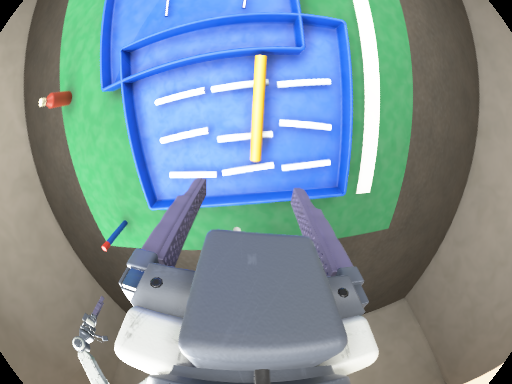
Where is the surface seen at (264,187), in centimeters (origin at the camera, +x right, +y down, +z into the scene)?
(2.4, -1.3, 52.3)

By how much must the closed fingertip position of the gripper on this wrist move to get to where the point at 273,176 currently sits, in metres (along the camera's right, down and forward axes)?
(0.055, -0.043, 0.340)

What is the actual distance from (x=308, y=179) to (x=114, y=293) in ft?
11.920

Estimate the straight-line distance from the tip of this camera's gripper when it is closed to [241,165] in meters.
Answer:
0.333

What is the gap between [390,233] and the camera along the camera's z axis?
1.614 metres

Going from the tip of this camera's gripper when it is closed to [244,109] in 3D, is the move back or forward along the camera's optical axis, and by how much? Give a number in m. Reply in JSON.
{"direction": "forward", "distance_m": 0.256}

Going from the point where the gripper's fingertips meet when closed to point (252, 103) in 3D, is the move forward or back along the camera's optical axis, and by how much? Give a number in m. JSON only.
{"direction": "forward", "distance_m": 0.222}

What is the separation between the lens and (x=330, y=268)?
81 mm

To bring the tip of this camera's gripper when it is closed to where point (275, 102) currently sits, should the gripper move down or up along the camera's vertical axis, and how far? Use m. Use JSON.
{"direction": "up", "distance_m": 0.225}

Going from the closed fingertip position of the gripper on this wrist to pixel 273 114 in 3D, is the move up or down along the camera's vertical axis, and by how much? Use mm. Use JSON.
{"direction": "up", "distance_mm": 196}

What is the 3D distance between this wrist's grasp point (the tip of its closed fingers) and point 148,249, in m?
0.109

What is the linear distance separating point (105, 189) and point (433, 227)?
3.323 meters

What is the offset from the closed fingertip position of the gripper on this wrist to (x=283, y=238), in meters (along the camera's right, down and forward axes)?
(0.014, 0.014, -0.119)

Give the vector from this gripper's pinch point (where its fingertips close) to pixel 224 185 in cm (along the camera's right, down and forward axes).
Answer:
(-8.5, -1.8, 34.8)

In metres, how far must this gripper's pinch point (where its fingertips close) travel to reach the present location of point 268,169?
0.338

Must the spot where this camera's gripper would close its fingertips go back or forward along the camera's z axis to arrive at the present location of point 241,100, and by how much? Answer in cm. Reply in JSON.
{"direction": "forward", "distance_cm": 24.6}

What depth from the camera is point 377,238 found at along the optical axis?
64.14 inches

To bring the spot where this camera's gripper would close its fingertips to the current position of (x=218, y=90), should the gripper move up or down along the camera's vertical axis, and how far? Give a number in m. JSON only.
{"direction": "up", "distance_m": 0.245}

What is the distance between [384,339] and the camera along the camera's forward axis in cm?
197.1

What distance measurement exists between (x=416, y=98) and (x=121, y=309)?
5.454 m
